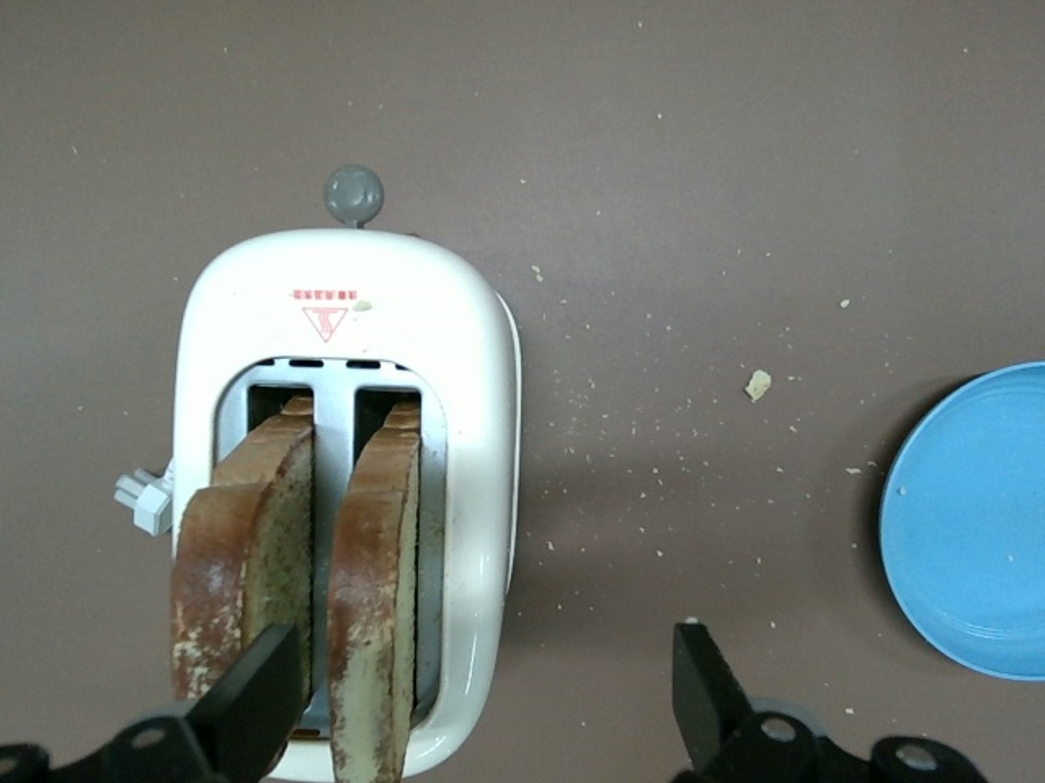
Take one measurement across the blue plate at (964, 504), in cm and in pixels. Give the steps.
Physical size ≈ 17.3 cm
Edge pixels: (962, 387), (962, 663)
Size in the image = 663 - 387 = 276 px
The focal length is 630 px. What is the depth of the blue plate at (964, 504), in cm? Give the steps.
Distance = focal length × physical size / size in the image = 630 × 17.3 / 276 = 39.5 cm
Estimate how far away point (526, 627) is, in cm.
41.1
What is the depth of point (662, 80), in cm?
38.8
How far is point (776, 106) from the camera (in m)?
0.390
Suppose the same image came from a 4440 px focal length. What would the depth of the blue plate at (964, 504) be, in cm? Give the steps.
Distance = focal length × physical size / size in the image = 4440 × 17.3 / 276 = 278.3 cm
